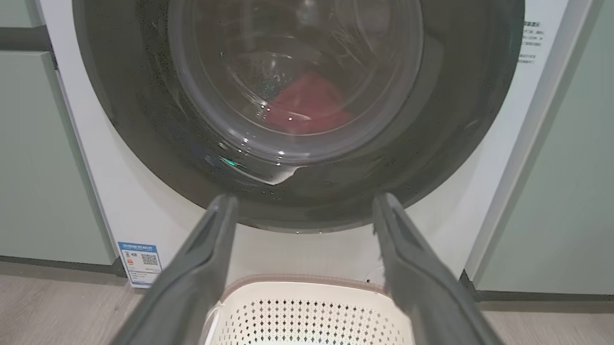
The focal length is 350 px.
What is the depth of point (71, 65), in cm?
42.5
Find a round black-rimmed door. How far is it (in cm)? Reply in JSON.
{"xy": [302, 65], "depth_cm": 44.4}
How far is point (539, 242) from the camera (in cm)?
56.0
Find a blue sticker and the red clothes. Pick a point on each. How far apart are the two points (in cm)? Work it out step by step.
Blue sticker: at (141, 263), depth ≈ 62.1 cm
Red clothes: at (304, 104), depth ≈ 47.2 cm
Difference in the image plane ≈ 39.5 cm
Depth difference = 62.1 - 47.2 = 14.9 cm
Distance = √(difference in the image plane² + depth difference²) = √(39.5² + 14.9²) = 42.2 cm
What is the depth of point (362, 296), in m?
0.543
